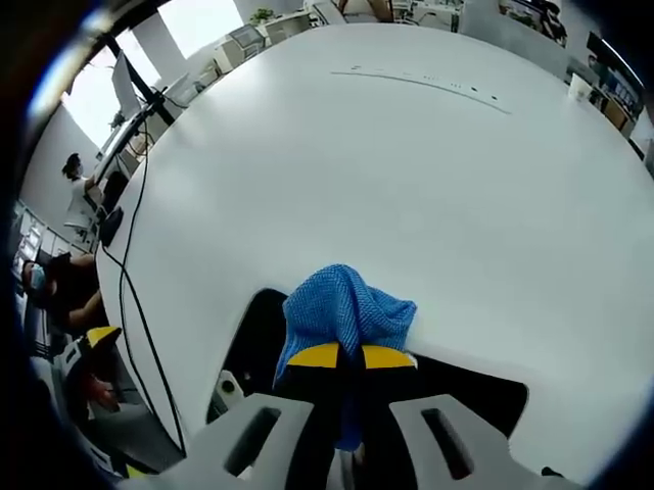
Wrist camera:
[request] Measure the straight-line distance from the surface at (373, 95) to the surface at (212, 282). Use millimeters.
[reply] distance from the surface at (373, 95) to the surface at (212, 282) is roughly 294 millimeters
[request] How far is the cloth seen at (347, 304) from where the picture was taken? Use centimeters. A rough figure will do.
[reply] The estimated depth of the cloth seen at (347, 304) from the camera is 10 centimeters.
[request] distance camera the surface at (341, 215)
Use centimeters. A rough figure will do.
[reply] The depth of the surface at (341, 215) is 17 centimeters.
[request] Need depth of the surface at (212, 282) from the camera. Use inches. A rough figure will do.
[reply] The surface at (212, 282) is at a depth of 7 inches.
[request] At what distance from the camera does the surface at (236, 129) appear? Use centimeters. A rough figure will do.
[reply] The range from the camera to the surface at (236, 129) is 26 centimeters.
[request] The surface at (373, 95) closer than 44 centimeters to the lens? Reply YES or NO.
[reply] YES.
